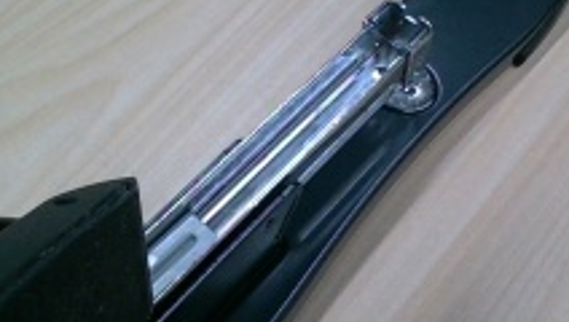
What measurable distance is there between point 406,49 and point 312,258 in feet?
0.224

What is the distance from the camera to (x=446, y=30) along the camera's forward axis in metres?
0.208

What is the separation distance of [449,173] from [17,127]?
0.150 meters

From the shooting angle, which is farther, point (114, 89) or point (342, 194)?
point (114, 89)

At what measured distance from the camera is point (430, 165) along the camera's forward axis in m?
0.199

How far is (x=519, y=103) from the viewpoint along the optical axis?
0.208m

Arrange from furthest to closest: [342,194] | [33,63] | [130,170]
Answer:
[33,63] > [130,170] > [342,194]

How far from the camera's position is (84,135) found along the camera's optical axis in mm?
216

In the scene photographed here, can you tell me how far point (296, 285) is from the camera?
17.4 centimetres

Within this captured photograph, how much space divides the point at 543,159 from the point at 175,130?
0.427 ft

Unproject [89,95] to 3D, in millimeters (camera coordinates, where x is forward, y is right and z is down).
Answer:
(224, -67, -23)

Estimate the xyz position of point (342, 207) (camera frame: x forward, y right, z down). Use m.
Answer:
(0.182, 0.018, 0.015)

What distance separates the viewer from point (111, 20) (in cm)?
24.0

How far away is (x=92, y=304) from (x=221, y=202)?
2.97 inches

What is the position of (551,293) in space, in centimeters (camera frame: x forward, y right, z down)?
(17.4, 8.6, 4.3)

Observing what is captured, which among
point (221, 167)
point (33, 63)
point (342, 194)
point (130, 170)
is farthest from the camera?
point (33, 63)

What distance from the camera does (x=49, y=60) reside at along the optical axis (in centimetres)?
23.3

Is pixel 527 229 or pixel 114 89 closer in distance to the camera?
pixel 527 229

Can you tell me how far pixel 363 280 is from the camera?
18.2 centimetres

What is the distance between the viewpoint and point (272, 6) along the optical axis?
0.780ft

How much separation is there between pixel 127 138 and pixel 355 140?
0.262ft

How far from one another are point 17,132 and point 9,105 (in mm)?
12
